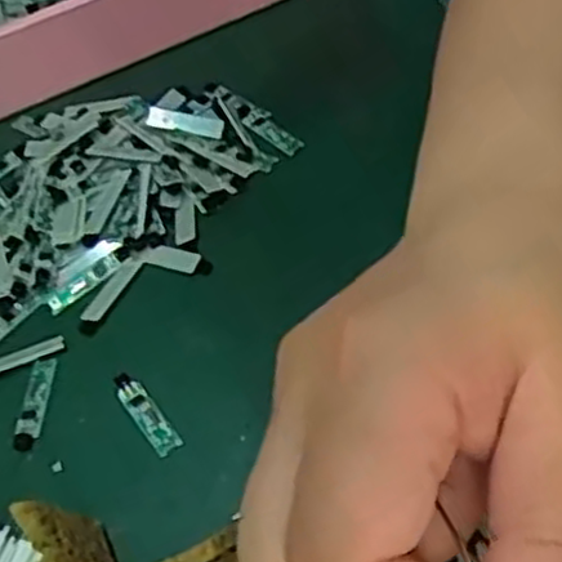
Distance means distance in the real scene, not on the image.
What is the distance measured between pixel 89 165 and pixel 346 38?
0.140 meters

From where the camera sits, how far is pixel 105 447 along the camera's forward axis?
312 millimetres

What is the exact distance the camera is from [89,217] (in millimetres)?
371

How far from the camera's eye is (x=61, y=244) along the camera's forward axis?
366 mm

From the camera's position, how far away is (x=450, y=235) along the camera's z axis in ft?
0.588

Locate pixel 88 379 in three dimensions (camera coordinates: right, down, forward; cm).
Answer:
(-6.8, 3.6, 33.3)

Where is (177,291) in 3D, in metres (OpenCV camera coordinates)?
(-0.038, 0.005, 0.348)

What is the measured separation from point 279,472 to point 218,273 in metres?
0.192

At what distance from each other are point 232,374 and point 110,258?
76 mm

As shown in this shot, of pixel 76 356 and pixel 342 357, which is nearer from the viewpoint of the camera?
pixel 342 357

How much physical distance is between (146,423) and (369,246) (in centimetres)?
10.5

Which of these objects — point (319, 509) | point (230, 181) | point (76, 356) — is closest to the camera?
point (319, 509)

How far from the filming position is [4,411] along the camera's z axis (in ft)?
1.087

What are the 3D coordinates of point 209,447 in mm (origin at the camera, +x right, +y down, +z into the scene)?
(-23, 57, 304)

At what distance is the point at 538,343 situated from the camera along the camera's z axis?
6.34 inches

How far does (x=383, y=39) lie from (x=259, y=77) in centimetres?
6.2

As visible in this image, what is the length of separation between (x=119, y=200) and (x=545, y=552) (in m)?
0.262

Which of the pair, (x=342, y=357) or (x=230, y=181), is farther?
(x=230, y=181)

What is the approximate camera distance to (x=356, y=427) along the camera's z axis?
14.8 centimetres

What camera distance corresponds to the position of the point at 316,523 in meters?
0.148

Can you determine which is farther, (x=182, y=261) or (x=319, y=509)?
(x=182, y=261)

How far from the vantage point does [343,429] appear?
0.150 m

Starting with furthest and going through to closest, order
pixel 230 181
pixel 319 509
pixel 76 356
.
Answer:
pixel 230 181
pixel 76 356
pixel 319 509
